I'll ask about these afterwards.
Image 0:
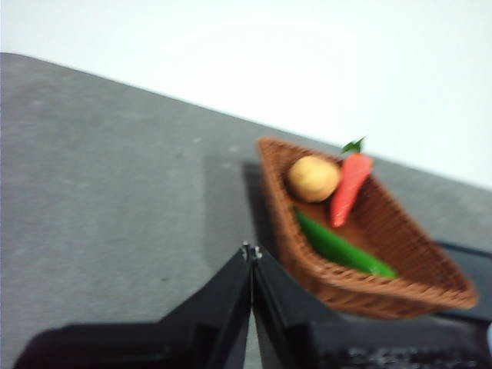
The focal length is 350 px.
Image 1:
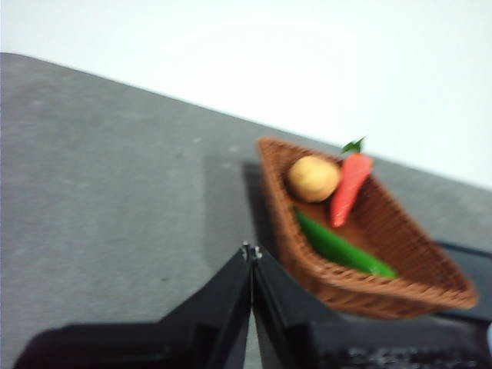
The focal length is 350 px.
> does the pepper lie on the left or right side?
right
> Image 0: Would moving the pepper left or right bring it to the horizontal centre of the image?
left
